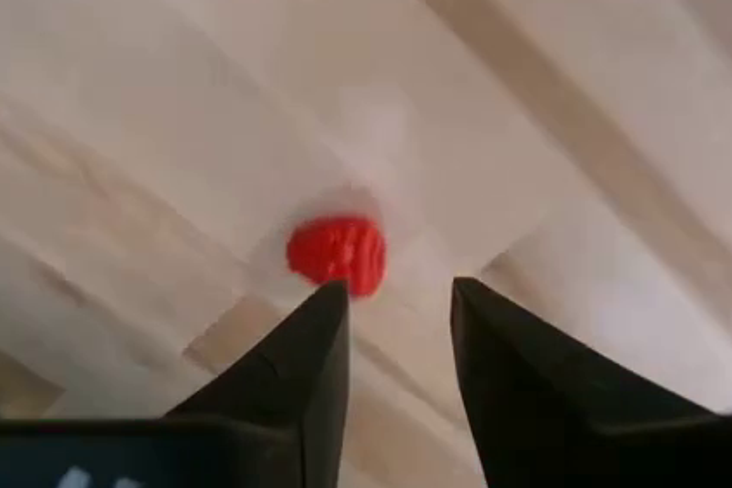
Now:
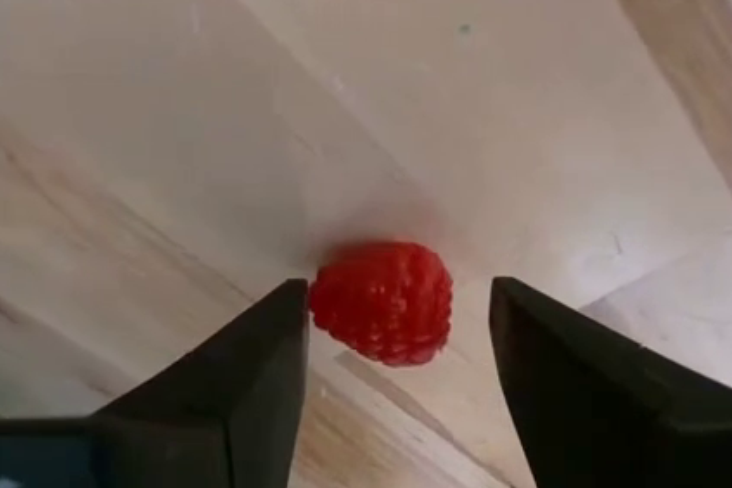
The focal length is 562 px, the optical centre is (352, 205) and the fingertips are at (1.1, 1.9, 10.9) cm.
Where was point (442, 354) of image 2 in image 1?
[382, 295]
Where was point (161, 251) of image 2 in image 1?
[184, 235]
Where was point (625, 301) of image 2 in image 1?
[521, 255]
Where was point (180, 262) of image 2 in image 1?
[196, 241]
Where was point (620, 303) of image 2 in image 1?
[517, 256]
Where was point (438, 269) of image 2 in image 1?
[377, 235]
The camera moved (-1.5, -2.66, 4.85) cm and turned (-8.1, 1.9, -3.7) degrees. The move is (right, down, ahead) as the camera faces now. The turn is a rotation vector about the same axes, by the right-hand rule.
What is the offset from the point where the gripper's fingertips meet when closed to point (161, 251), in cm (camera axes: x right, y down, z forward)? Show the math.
Same point in image 1: (184, 235)
Lens distortion: small
With the camera's turn undone = (184, 235) rotated by (8.1, -1.9, 3.7) degrees = (164, 144)
Parallax in y = 144 − 251 = -107 px
Pixels from centre = 144 − 205 = -61 px
Depth = (focal length × move down − pixels from centre × move ahead) ÷ parallax = (562 × (-2.66) − (-61) × 4.85) ÷ (-107) = (-1494.92 − (-295.85)) ÷ (-107) = -1199.07 ÷ (-107) = 11.2 cm
Right of the camera = (x − centre x) × depth ÷ focal length = (161 − 352) × 11.2 ÷ 562 = -3.8 cm
Down from the camera = (y − centre y) × depth ÷ focal length = (251 − 205) × 11.2 ÷ 562 = 0.9 cm
From the fingertips = (right, down, depth) − fingertips = (-3.8, 0.9, 11.2) − (1.1, 1.9, 10.9) = (-4.9, -1.0, 0.3) cm
Between the fingers? maybe
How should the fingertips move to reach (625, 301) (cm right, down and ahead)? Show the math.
Same point in image 1: (521, 255)
Lens distortion: small
With the camera's turn undone = (521, 255) rotated by (8.1, -1.9, 3.7) degrees = (499, 185)
Parallax in x = 499 − 625 = -126 px
Pixels from centre = 499 − 352 = 147 px
Depth = (focal length × move right − pixels from centre × move ahead) ÷ parallax = (562 × (-1.5) − 147 × 4.85) ÷ (-126) = (-843 − 712.95) ÷ (-126) = -1555.95 ÷ (-126) = 12.3 cm
Right of the camera = (x − centre x) × depth ÷ focal length = (625 − 352) × 12.3 ÷ 562 = 6.0 cm
Down from the camera = (y − centre y) × depth ÷ focal length = (301 − 205) × 12.3 ÷ 562 = 2.1 cm
From the fingertips = (right, down, depth) − fingertips = (6.0, 2.1, 12.3) − (1.1, 1.9, 10.9) = (4.9, 0.2, 1.4) cm
Between the fingers? no
